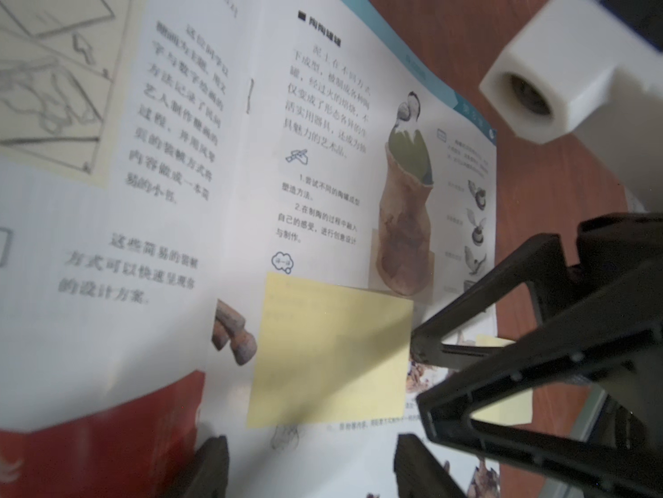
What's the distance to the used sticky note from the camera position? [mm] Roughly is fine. Depth: 122 mm.
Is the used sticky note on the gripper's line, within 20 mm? Yes.
